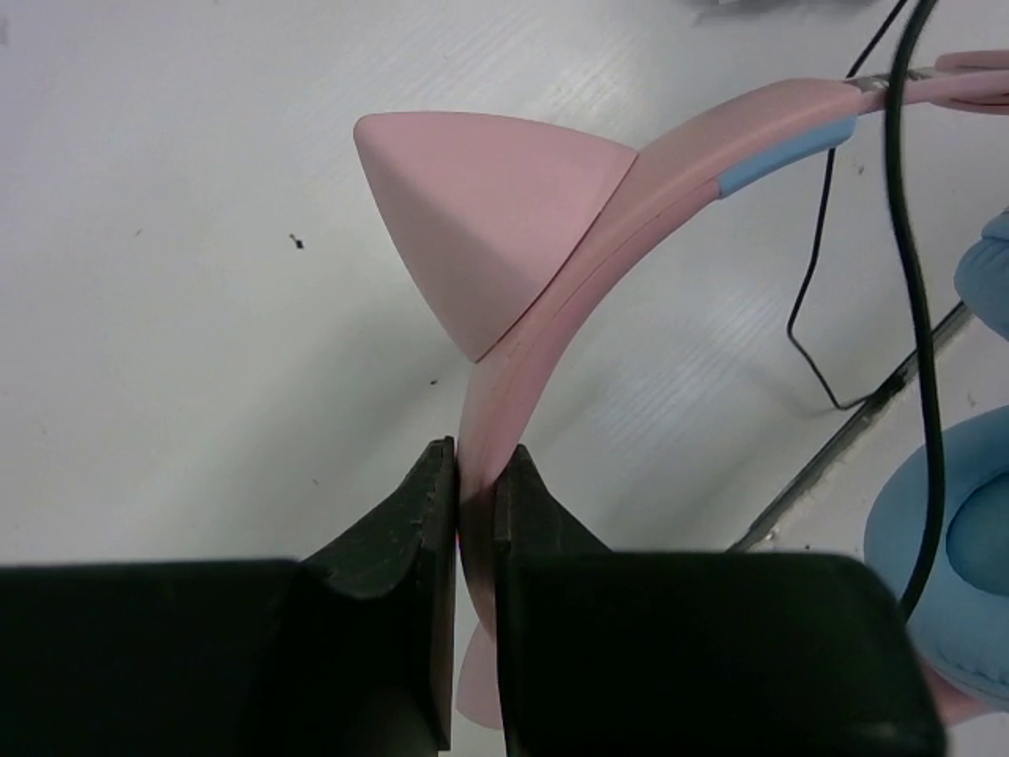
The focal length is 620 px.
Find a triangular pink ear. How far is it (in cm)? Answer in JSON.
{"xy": [489, 201], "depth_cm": 10.5}
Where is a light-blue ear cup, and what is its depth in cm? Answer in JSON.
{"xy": [957, 626], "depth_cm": 15.2}
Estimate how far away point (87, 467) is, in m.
0.310
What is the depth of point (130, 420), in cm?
31.3
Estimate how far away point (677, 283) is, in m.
0.364
